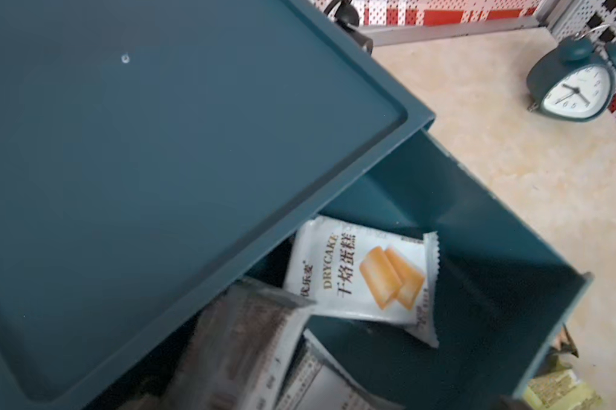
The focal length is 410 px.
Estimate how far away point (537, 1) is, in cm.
65.6
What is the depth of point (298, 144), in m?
0.168
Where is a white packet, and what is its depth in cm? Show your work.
Location: (369, 272)
Opposite edges: (291, 256), (434, 289)
Size in pixels = √((434 − 291)² + (289 − 256)²) = 147 px
True size ≈ 7.4 cm
Depth = focal length × true size / size in pixels = 410 × 7.4 / 147 = 20.6 cm
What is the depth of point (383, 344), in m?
0.199
